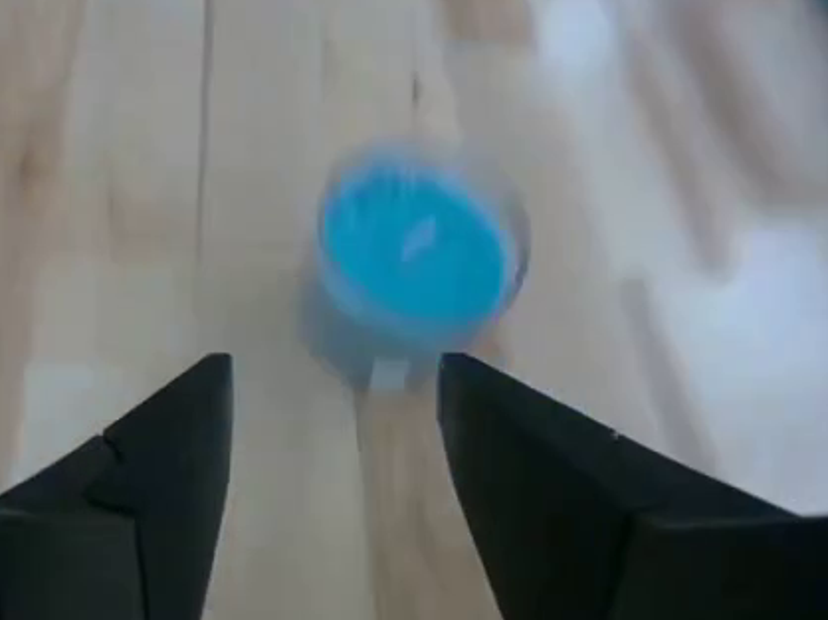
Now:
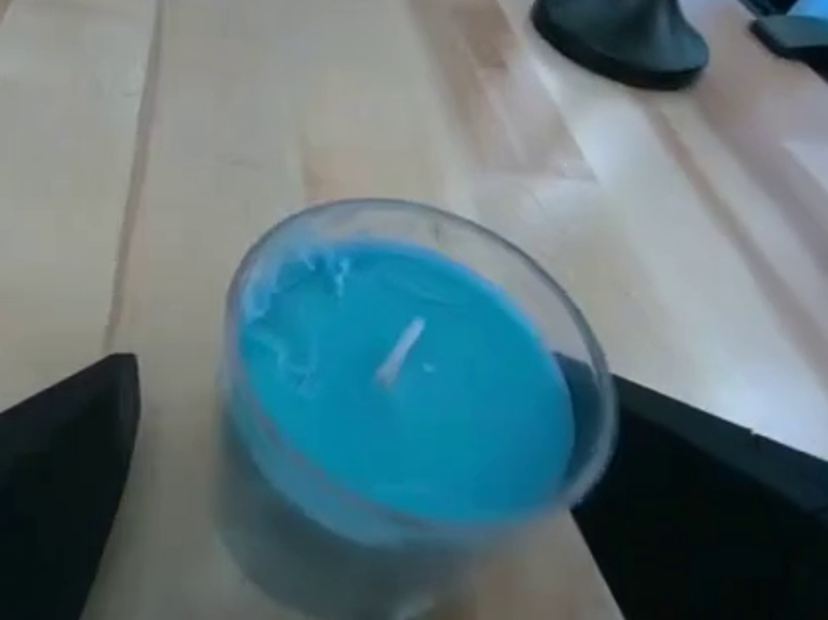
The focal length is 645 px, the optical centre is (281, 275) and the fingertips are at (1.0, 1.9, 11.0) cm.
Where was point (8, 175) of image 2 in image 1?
[123, 68]
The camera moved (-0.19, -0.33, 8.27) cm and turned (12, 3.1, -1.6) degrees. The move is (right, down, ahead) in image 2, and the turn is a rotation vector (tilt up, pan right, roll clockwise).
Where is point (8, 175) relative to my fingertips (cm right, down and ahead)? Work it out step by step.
Same point in image 1: (123, 68)
Lens distortion: small
With the camera's turn undone = (123, 68) rotated by (-12, -3.1, 1.6) degrees = (97, 203)
Shift in x = 97 − 8 = 89 px
Pixels from centre = 97 − 281 = -184 px
Depth = (focal length × move right − pixels from centre × move ahead) ÷ shift = (645 × (-0.19) − (-184) × 8.27) ÷ 89 = (-122.55 − (-1521.68)) ÷ 89 = 1399.13 ÷ 89 = 15.7 cm
Right of the camera = (x − centre x) × depth ÷ focal length = (8 − 281) × 15.7 ÷ 645 = -6.6 cm
Down from the camera = (y − centre y) × depth ÷ focal length = (175 − 275) × 15.7 ÷ 645 = -2.4 cm
From the fingertips = (right, down, depth) − fingertips = (-6.6, -2.4, 15.7) − (1.0, 1.9, 11.0) = (-7.6, -4.3, 4.7) cm
Between the fingers? no
